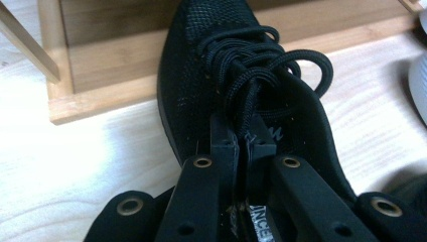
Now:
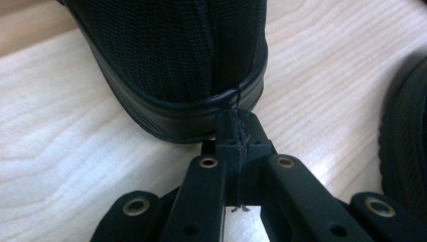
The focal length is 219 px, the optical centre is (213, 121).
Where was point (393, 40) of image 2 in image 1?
[388, 154]
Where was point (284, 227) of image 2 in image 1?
on the gripper
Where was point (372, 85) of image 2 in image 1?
[363, 191]
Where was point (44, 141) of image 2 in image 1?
[108, 192]
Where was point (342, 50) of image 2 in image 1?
[345, 156]
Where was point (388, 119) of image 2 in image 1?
hidden
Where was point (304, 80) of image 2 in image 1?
hidden
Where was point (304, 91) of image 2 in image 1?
hidden
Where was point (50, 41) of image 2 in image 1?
[123, 110]
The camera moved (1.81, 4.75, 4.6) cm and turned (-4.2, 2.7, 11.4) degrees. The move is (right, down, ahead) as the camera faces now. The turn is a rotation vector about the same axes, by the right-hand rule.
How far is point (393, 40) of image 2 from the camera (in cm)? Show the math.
Match in image 1: (388, 154)
Lens distortion: small
Without the rotation = (388, 154) rotated by (4.2, -2.7, -11.4) degrees = (373, 104)
Disparity in y = 104 - 40 = 64 px
Pixels from centre = 104 - 121 = -17 px
Depth = (focal length · move down - pixels from centre · move ahead) / disparity = (219 · 4.75 - (-17) · 4.6) / 64 = (1040.25 - (-78.2)) / 64 = 1118.45 / 64 = 17.5 cm
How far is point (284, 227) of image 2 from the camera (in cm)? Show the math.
Match in image 1: it moves with the camera, so can't triangulate
Estimated depth ≈ 6.7 cm
